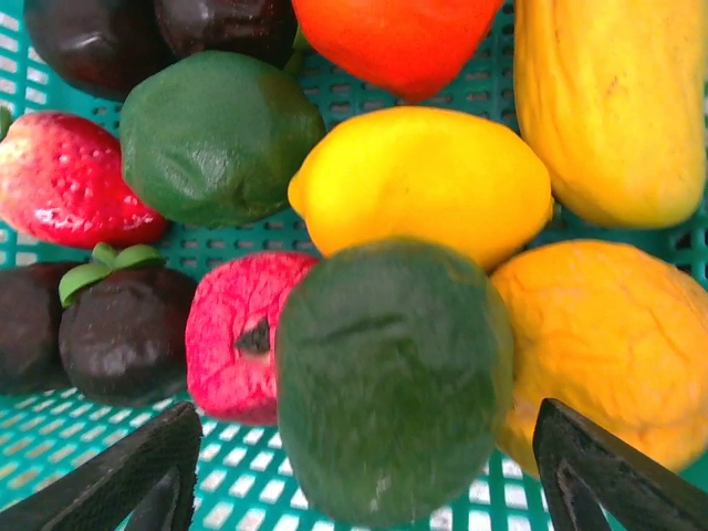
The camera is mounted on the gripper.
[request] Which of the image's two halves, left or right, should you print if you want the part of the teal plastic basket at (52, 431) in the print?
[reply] left
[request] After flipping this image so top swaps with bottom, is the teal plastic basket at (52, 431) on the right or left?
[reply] left
